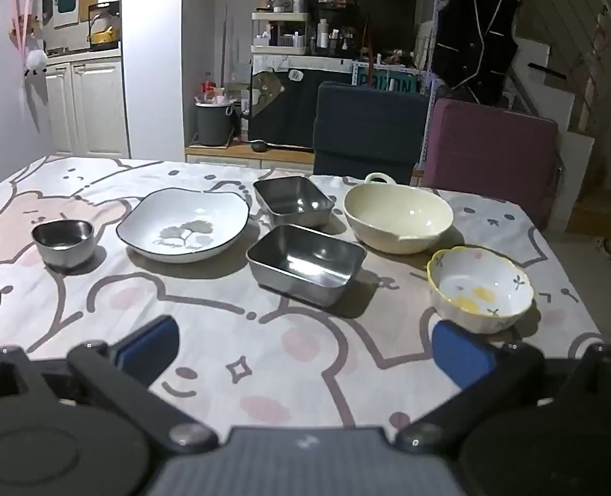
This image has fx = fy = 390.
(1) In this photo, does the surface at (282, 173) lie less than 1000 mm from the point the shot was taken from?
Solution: yes
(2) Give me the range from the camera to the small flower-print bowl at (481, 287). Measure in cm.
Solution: 50.5 cm
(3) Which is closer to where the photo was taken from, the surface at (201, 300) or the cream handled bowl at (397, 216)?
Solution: the surface at (201, 300)
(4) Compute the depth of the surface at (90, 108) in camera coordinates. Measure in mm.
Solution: 2319 mm
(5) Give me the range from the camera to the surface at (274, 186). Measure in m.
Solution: 0.685 m
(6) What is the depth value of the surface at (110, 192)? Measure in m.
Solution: 0.706 m
